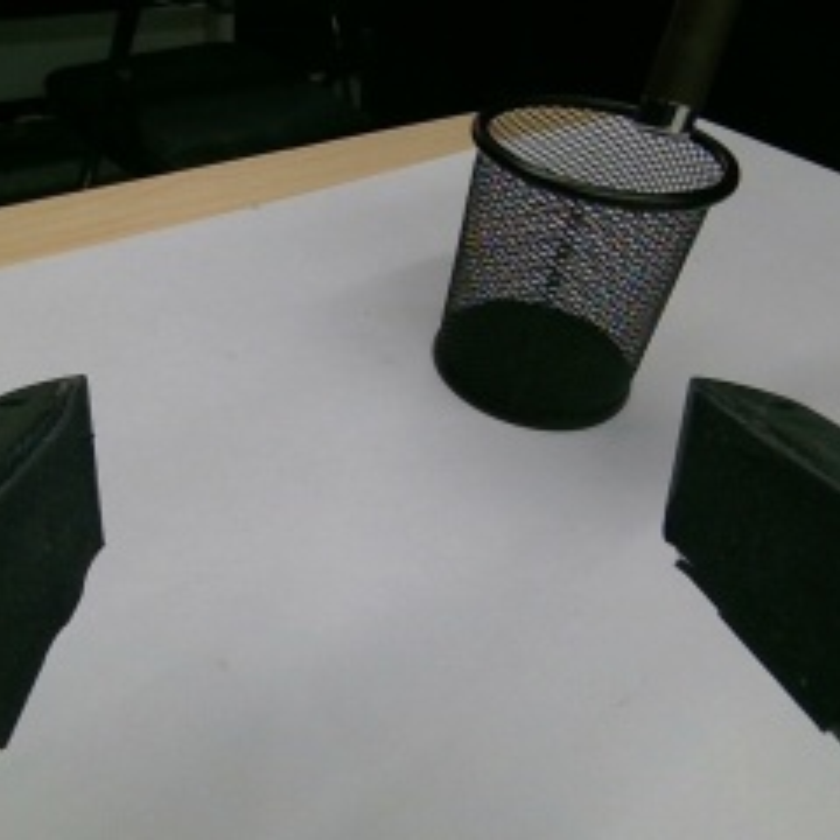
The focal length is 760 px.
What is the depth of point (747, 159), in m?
0.531
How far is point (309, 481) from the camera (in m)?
0.264
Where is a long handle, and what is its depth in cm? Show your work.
Pixel: (705, 43)
Opposite edges: (660, 51), (716, 71)
Apparent size = sqrt((716 - 660)**2 + (71 - 51)**2) = 59 px
True size ~ 1.8 cm
Distance from the camera = focal length * true size / apparent size = 760 * 1.8 / 59 = 23.2 cm
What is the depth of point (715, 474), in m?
0.094
